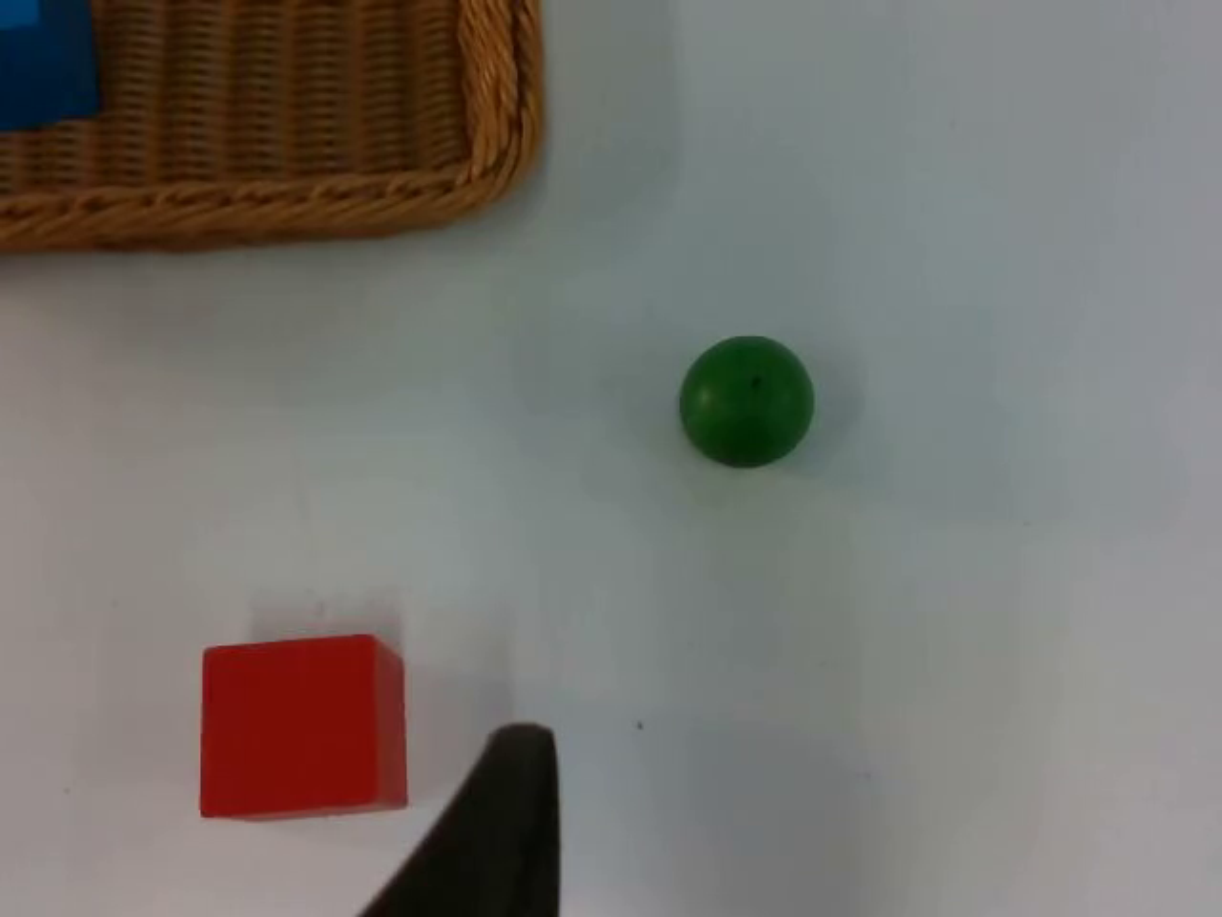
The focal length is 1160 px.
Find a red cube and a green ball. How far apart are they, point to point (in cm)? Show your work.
Red cube: pixel (302, 726), depth ≈ 32.8 cm
Green ball: pixel (745, 402), depth ≈ 37.4 cm
Gap across the image ≈ 16.1 cm
Depth gap = 37.4 − 32.8 = 4.6 cm
Straight-line distance = √(gap across the image² + depth gap²) = √(16.1² + 4.6²) = 16.7 cm
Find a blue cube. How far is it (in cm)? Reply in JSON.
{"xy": [42, 58], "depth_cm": 39.4}
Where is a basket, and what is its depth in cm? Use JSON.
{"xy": [289, 201], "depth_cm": 37.0}
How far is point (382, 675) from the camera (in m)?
0.347
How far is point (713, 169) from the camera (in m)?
0.440
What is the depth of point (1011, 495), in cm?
39.9
